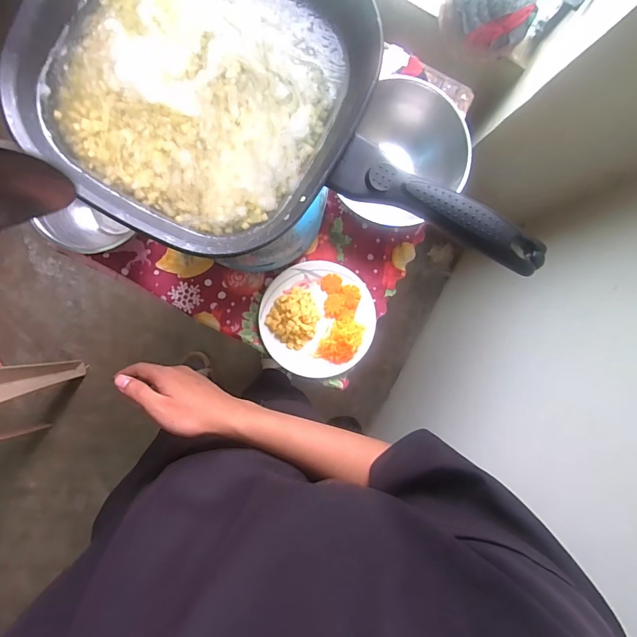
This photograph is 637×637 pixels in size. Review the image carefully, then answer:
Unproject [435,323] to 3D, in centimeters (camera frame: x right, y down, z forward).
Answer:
(38.6, 1.6, 128.0)

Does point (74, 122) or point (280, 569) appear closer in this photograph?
point (280, 569)

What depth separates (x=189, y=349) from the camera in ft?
4.614

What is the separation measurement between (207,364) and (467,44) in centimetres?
112.3

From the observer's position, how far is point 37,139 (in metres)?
0.332

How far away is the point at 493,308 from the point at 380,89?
0.604 m

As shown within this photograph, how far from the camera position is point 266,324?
0.704 meters

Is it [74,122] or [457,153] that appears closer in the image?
[74,122]

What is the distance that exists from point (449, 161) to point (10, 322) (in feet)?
4.698

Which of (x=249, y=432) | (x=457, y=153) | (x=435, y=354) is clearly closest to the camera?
(x=249, y=432)

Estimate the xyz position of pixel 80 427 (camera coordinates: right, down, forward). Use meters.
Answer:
(-0.862, 0.393, 1.407)

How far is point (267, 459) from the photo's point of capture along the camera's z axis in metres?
0.400

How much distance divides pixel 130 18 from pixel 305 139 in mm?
186

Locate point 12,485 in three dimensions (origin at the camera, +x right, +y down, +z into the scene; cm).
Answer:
(-104.1, 56.6, 132.3)

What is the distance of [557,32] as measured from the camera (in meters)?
0.701

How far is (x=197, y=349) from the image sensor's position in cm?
142.0

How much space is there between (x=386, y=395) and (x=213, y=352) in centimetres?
65.4

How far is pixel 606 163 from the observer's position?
742 mm

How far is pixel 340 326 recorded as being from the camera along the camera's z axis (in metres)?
0.714

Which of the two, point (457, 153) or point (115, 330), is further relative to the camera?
point (115, 330)

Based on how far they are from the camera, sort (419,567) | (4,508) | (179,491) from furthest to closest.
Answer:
1. (4,508)
2. (179,491)
3. (419,567)

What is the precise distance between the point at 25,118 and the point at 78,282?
3.746 feet

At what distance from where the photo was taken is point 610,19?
516 mm
